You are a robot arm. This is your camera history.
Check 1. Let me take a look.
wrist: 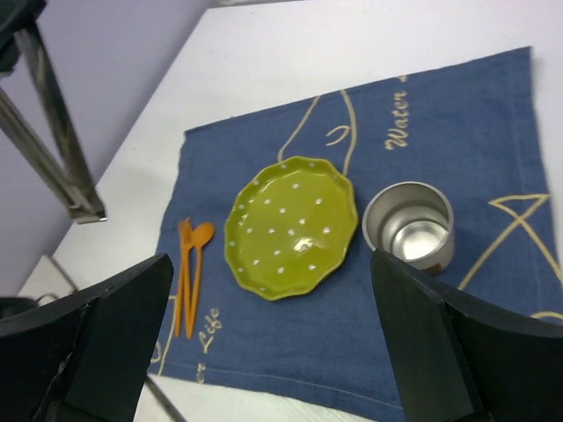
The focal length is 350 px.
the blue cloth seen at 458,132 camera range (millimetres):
396
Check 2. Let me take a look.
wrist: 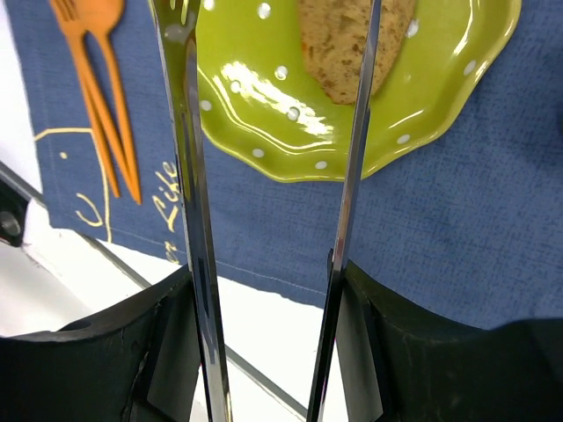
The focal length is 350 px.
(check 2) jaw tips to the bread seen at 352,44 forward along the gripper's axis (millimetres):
98
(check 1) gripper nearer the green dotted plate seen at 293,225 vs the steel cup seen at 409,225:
steel cup
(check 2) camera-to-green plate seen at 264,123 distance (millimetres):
223
